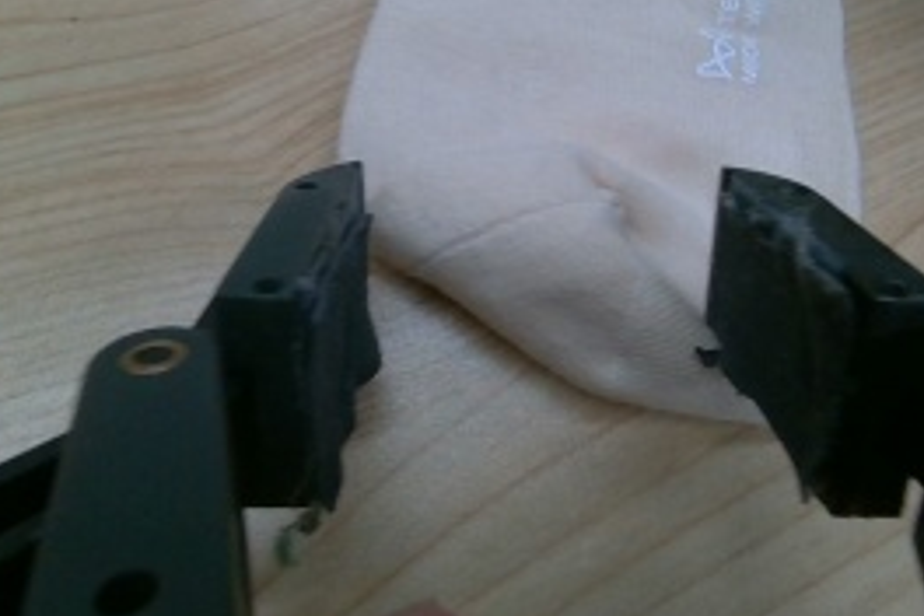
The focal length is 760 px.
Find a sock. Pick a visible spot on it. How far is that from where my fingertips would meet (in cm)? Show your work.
Where the fingertips would meet: at (530, 264), depth ≈ 11.4 cm
Sock: at (603, 50), depth ≈ 13.4 cm
Forward = object depth - fingertip depth = 13.4 - 11.4 = 2.0 cm
Right of the fingertips ≈ 1.5 cm
Down from the fingertips ≈ -3.6 cm
Total distance = sqrt(forward^2 + right^2 + down^2) = sqrt(2.0^2 + 1.5^2 + (-3.6)^2) = 4.4 cm
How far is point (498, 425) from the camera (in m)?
0.109
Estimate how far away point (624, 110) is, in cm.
12.9
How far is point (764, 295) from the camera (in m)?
0.081
